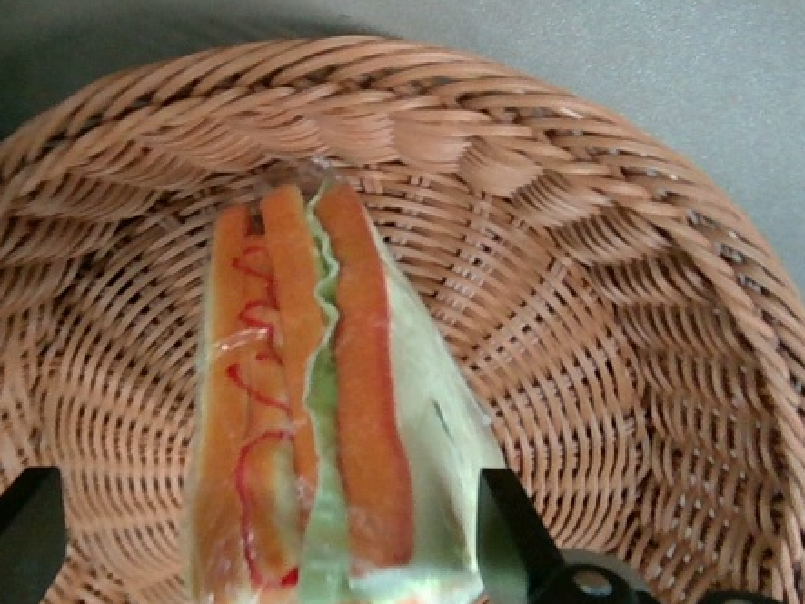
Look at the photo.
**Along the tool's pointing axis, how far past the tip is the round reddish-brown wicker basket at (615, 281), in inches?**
2.3 inches

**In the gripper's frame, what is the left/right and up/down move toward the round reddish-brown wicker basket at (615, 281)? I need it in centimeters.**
Right by 10.1 centimeters, then up by 3.5 centimeters

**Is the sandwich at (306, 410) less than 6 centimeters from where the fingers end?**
Yes

